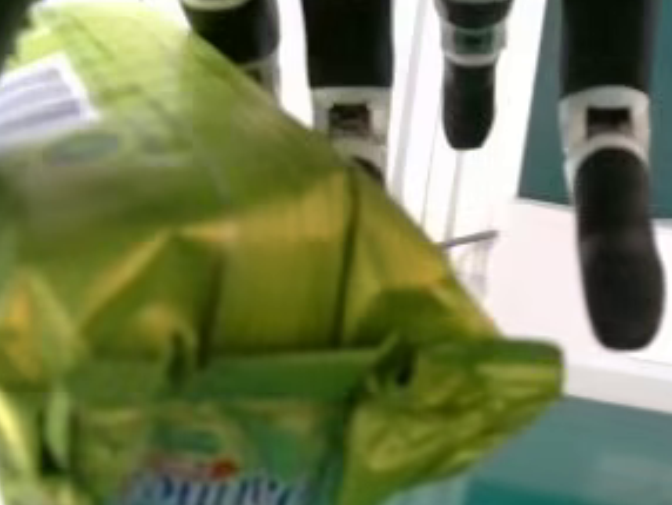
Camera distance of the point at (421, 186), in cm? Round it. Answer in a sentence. The point at (421, 186) lies at roughly 60 cm from the camera.
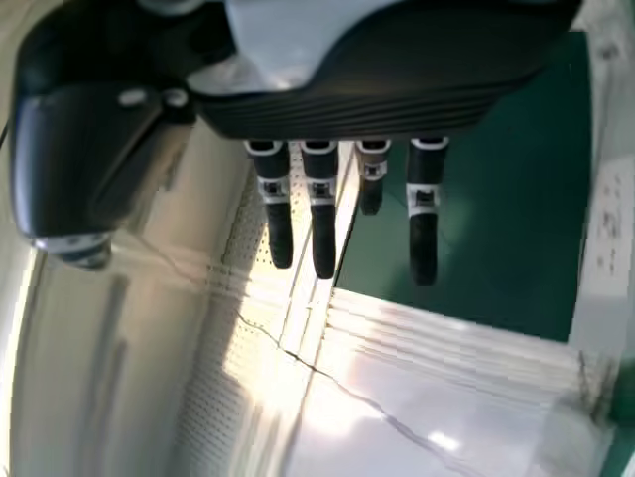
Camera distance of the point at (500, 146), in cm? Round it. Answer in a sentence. The point at (500, 146) lies at roughly 68 cm from the camera.
